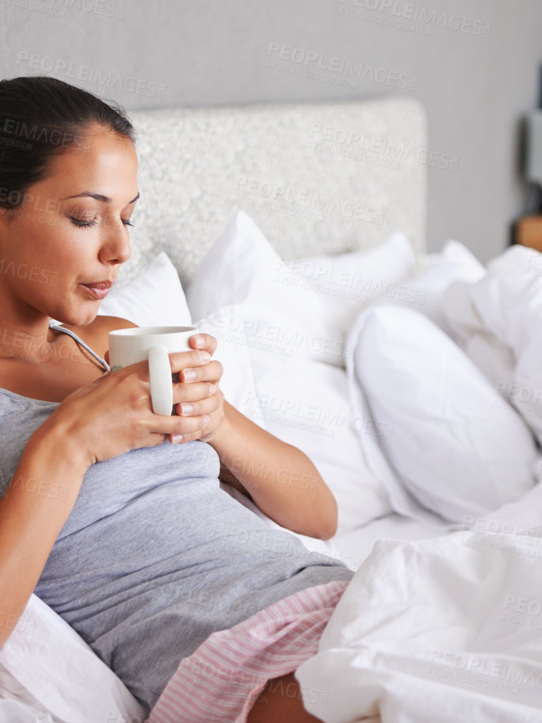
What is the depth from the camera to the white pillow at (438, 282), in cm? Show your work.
Edge pixels: (471, 252), (423, 314)
Physical span across the line of sight ≈ 17.1 cm
Span in the image = sqrt((471 - 423)^2 + (314 - 252)^2) = 78 px
Focal length ≈ 920 px
Distance from the camera = focal length * physical span / span in the image = 920 * 17.1 / 78 = 201.7 cm
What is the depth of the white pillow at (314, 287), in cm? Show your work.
Edge pixels: (208, 251), (404, 278)
Physical span across the line of sight ≈ 34.6 cm
Span in the image = sqrt((404 - 208)^2 + (278 - 251)^2) = 198 px
Distance from the camera = focal length * physical span / span in the image = 920 * 34.6 / 198 = 160.8 cm
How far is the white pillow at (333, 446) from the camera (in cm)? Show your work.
Edge pixels: (289, 362), (350, 531)
Physical span across the line of sight ≈ 29.6 cm
Span in the image = sqrt((350 - 289)^2 + (531 - 362)^2) = 180 px
Distance from the camera = focal length * physical span / span in the image = 920 * 29.6 / 180 = 151.3 cm
